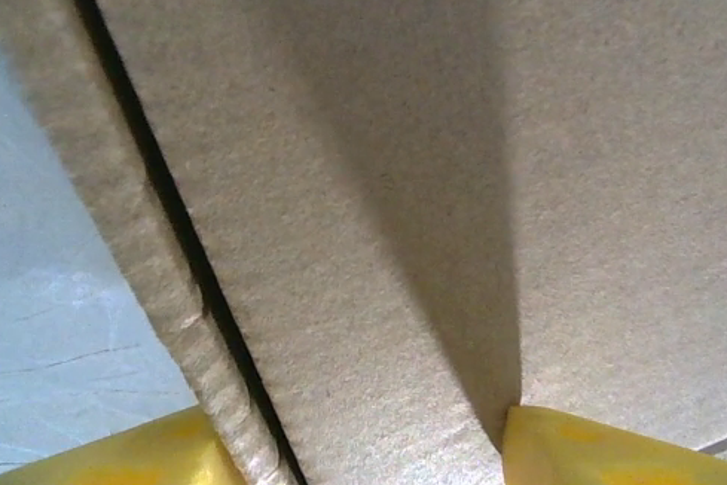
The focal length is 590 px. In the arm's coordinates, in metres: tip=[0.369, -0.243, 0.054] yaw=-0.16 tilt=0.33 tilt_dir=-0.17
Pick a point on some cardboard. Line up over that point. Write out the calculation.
Cardboard: at (503, 121)
Where the gripper would land: (378, 431)
Gap right in the image: about 0.015 m
Gap up in the image: about 0.051 m
Image right, in the arm's axes = (cos(yaw), sin(yaw)) = (cos(-0.16), sin(-0.16)) = (0.987, -0.159)
Image up, in the arm's axes = (-sin(yaw), cos(yaw)) = (0.159, 0.987)
Move = gap right * image right + gap up * image up = 0.015 * (0.987, -0.159) + 0.051 * (0.159, 0.987) = (0.023, 0.048) m
New position = tip + move = (0.369, -0.243) + (0.023, 0.048) = (0.392, -0.195) m
Length of the move = sqrt(0.023^2 + 0.048^2) = 0.053 m
Lined up before moving (within 0.02 m)? 0.053 >= 0.02, so no
